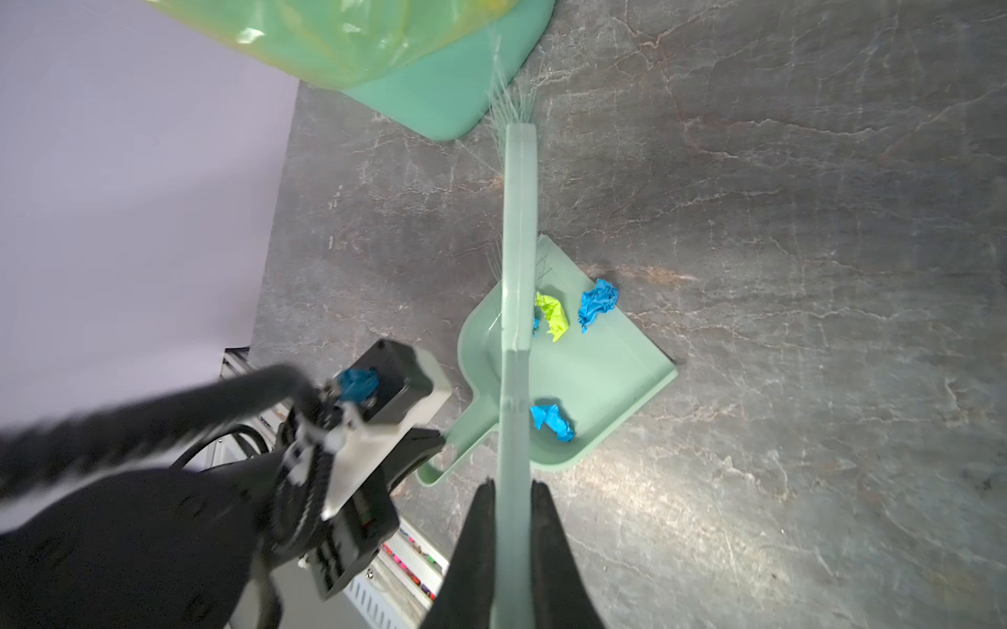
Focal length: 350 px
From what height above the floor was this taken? It's 27 centimeters up.
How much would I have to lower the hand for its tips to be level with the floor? The tips are 19 centimeters up.
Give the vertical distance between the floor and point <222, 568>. It's 22 centimeters up.
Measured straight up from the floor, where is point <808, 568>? Its height is 0 centimeters.
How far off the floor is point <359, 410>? It's 16 centimeters up.
